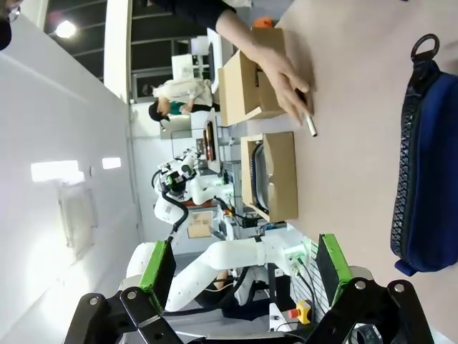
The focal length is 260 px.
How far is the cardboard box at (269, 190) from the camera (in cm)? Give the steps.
Physical size ≈ 23.3 cm
Opposite edges: (266, 134), (271, 221)
Size in pixels = √((271 − 266)² + (221 − 134)²) = 87 px
Depth = focal length × physical size / size in pixels = 260 × 23.3 / 87 = 69.6 cm
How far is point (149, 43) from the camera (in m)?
4.878
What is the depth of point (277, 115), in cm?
75.3
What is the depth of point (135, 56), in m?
4.877
